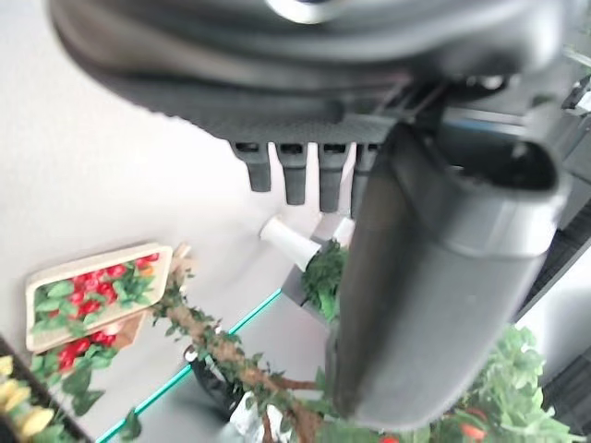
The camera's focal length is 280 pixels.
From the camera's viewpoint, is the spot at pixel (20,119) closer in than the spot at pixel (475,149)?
No.

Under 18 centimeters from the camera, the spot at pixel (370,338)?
Yes.

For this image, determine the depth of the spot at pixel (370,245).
7 centimeters.

